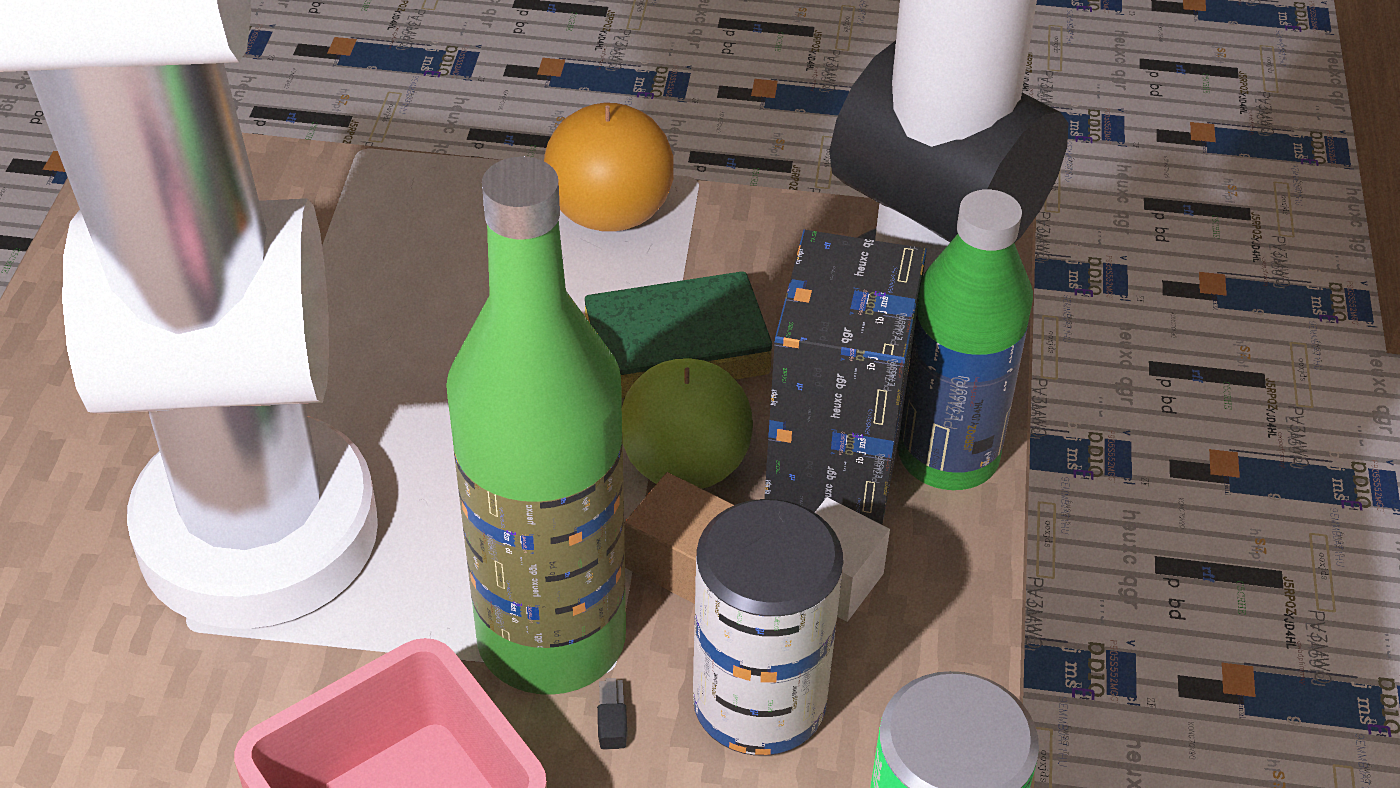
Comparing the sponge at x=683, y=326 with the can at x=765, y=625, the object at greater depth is the sponge.
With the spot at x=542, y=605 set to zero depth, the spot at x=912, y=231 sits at 14.2 centimeters.
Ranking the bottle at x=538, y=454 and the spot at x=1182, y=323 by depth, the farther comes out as the spot at x=1182, y=323.
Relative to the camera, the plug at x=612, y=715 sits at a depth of 91.9 centimeters.
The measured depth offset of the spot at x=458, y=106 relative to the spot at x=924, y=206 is 142.6 centimeters.
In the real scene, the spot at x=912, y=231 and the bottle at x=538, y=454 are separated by 30.9 centimeters, point to point.
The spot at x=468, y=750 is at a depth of 90.8 centimeters.
